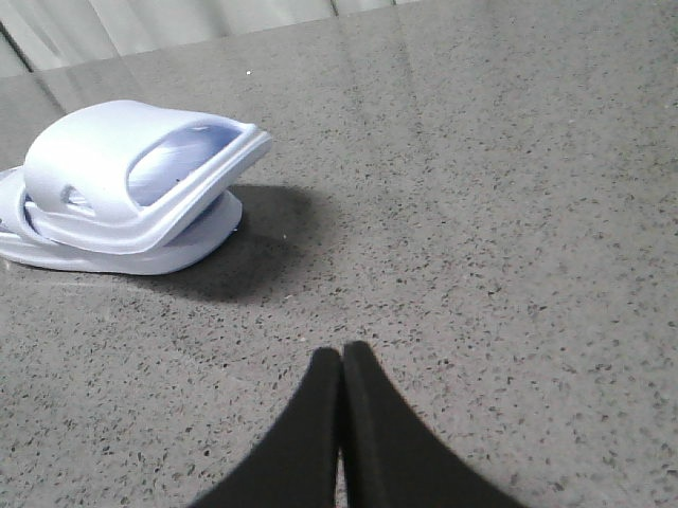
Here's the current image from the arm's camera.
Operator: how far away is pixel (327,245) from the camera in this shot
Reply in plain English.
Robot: Pixel (327,245) lies at roughly 11.6 inches from the camera.
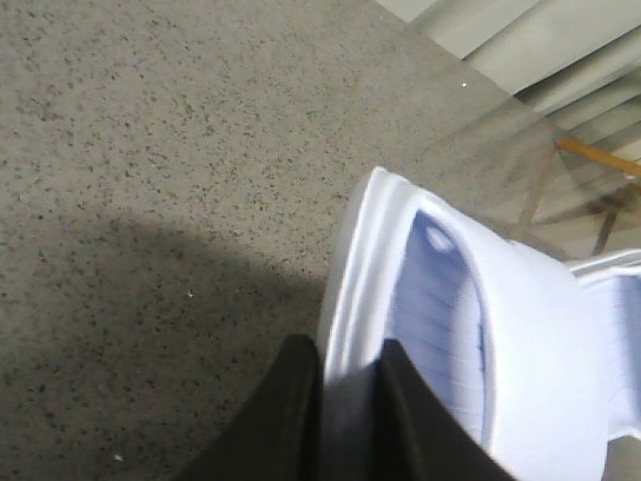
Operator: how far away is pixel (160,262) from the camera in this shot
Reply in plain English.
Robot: Pixel (160,262) lies at roughly 10.6 inches from the camera.
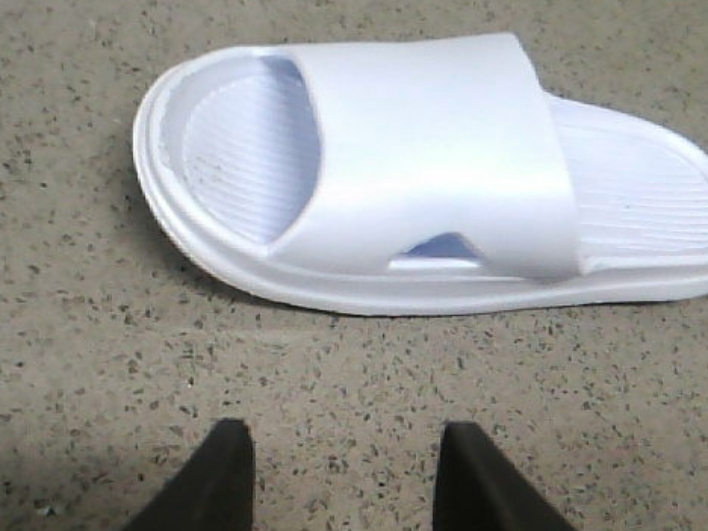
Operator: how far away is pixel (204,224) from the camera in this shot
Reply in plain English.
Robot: Pixel (204,224) lies at roughly 7.9 inches from the camera.
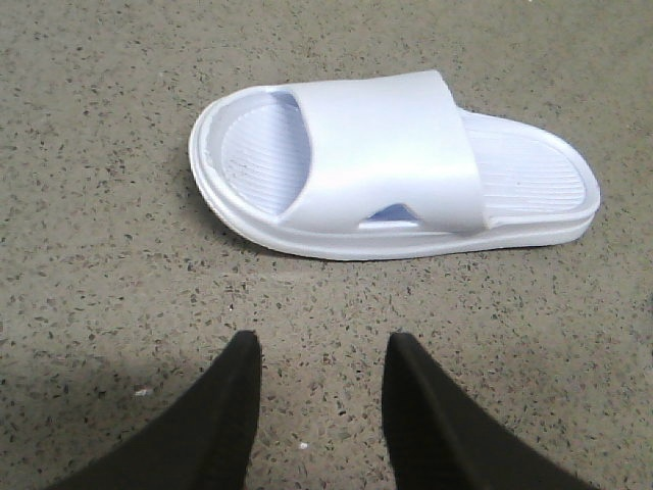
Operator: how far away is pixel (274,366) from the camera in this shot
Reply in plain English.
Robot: Pixel (274,366) lies at roughly 8.3 inches from the camera.
